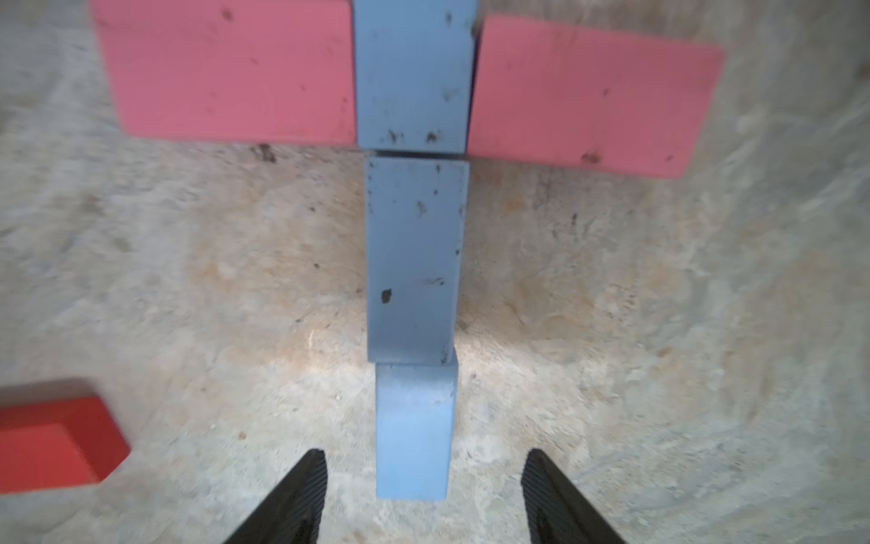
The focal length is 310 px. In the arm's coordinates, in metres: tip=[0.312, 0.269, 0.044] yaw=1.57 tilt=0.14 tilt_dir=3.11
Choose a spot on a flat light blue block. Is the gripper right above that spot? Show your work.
Flat light blue block: pixel (413, 434)
Where the gripper would land: (423, 420)
Offset right in the picture ≈ -0.004 m
Offset up in the picture ≈ -0.006 m
Picture right, in the arm's axes = (cos(yaw), sin(yaw)) = (cos(1.57), sin(1.57)) = (0.001, 1.000)
Picture up, in the arm's axes = (-sin(yaw), cos(yaw)) = (-1.000, 0.001)
Move = offset right × picture right + offset up × picture up = -0.004 × (0.001, 1.000) + (-0.006) × (-1.000, 0.001) = (0.006, -0.004) m
New position = tip + move = (0.312, 0.269) + (0.006, -0.004) = (0.318, 0.265) m
Distance to move = √(0.006² + (-0.004)²) = 0.007 m
Lined up (within 0.02 m)? 0.007 < 0.02, so yes
